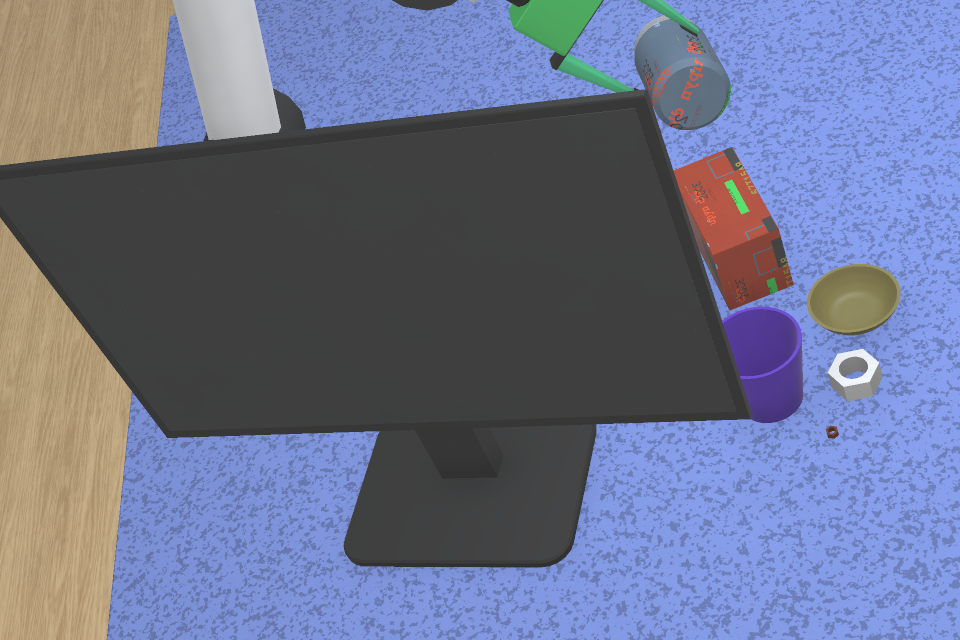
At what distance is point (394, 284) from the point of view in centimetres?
119.8

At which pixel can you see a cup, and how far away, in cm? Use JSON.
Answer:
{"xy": [763, 353], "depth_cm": 136.3}

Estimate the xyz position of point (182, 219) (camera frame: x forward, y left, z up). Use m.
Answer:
(1.193, 0.232, 0.078)

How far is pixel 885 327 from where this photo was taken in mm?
1373

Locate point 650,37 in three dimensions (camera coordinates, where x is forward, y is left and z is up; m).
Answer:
(1.522, -0.169, 0.281)

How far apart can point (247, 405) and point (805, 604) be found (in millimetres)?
513

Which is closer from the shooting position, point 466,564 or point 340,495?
point 466,564

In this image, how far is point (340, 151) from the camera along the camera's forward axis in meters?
1.098

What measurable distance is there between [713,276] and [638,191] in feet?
1.398

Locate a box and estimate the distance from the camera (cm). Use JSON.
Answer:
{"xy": [733, 229], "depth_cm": 140.7}

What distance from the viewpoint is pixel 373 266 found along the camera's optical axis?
1.187 m

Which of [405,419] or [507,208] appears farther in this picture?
[405,419]

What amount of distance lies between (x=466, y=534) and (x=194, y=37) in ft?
1.836

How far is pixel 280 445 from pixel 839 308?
55.7cm

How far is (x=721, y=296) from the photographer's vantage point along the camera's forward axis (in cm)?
146.3

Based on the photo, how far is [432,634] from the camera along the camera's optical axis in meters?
1.309

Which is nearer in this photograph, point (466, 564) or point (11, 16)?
point (466, 564)

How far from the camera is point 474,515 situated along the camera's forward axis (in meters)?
1.369

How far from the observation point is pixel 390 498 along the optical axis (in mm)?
1415
